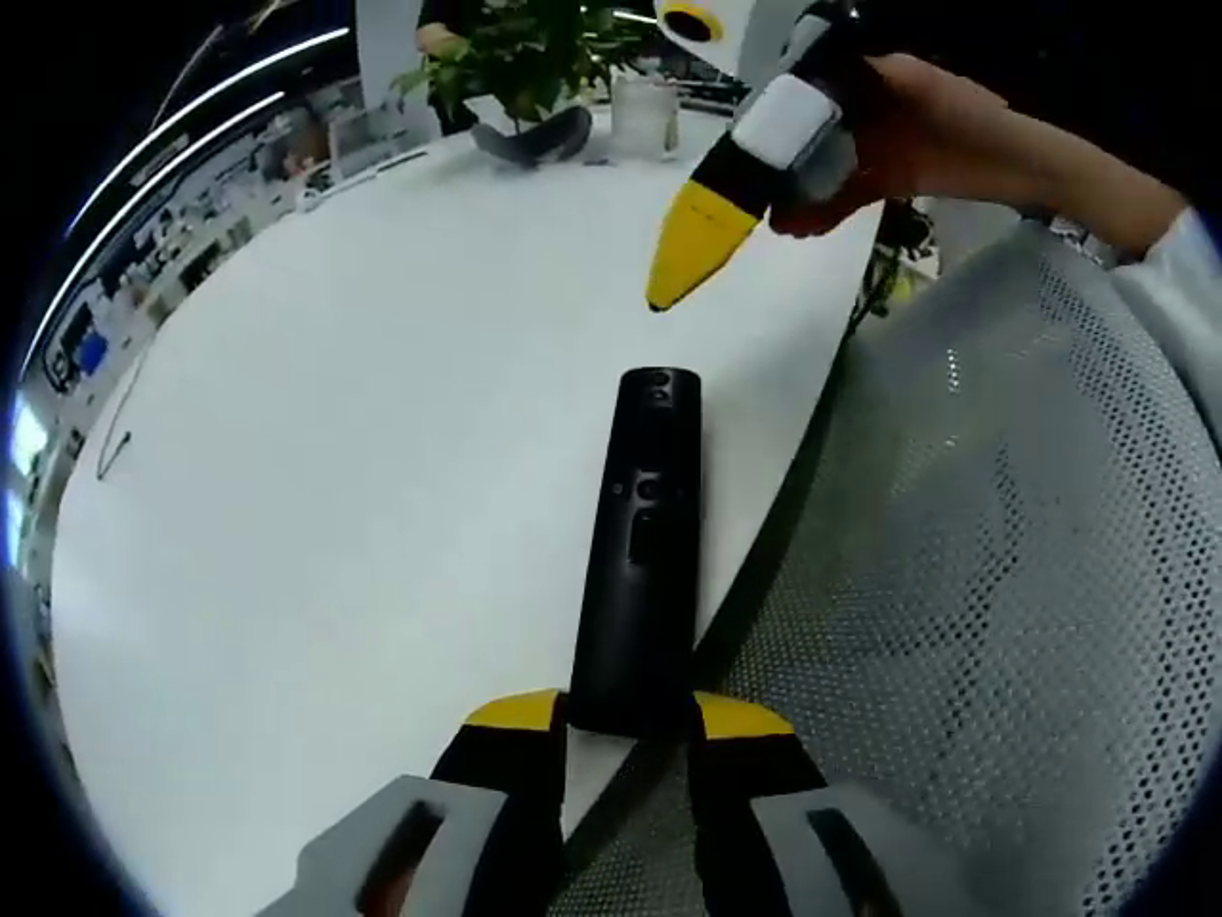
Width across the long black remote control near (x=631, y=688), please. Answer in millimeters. 33mm
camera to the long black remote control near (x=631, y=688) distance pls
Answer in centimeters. 10.5cm
